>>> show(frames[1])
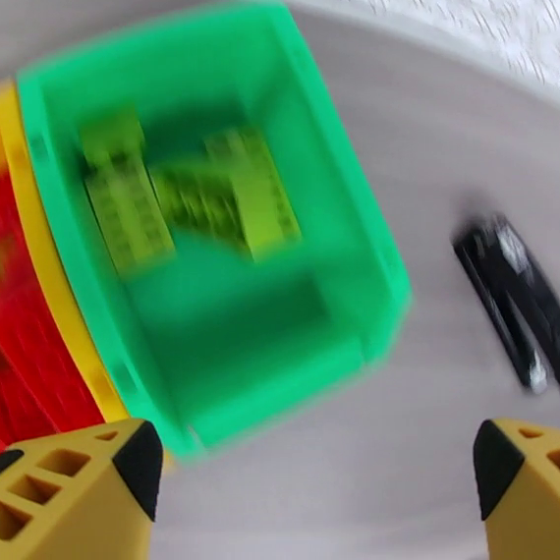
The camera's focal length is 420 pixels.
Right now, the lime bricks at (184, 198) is 13.2 cm from the gripper tips.
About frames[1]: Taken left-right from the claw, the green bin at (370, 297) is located 2.9 cm right.
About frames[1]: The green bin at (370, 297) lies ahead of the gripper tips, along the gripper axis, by 9.4 cm.
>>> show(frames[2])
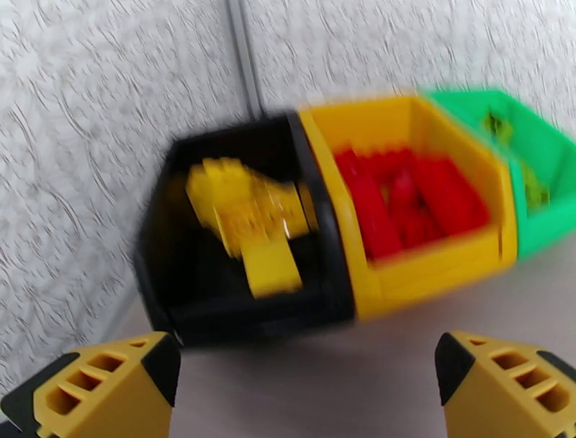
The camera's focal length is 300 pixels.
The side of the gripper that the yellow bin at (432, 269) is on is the right.
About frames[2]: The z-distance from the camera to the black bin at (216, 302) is 16.2 cm.
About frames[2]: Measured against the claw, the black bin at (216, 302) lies left.
